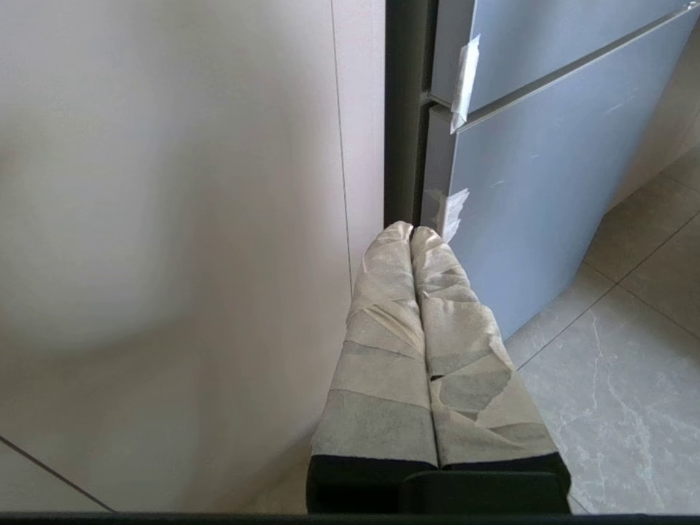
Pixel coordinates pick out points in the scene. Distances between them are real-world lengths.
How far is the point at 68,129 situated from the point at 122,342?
0.822ft

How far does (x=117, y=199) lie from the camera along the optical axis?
0.426 metres

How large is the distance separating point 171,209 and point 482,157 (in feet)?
1.257

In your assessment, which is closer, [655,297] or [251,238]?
[251,238]

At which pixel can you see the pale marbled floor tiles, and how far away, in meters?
(688,350), 1.215 meters

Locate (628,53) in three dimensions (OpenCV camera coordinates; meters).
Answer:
(0.419, -0.315, 0.700)

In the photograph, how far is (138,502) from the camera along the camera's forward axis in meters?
0.744

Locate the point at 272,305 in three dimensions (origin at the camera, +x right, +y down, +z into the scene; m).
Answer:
(-0.107, 0.059, 0.659)

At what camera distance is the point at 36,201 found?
38.6 centimetres

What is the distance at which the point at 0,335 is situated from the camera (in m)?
0.434

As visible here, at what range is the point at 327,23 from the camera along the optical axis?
45.3 cm

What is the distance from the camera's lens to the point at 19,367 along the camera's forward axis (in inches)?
18.35

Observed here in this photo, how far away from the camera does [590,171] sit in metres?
0.889

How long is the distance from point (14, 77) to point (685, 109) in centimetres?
156.4

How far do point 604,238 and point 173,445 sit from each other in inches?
53.78

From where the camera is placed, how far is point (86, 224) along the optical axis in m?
0.423

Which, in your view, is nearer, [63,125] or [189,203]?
[63,125]

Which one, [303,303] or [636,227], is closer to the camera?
[303,303]
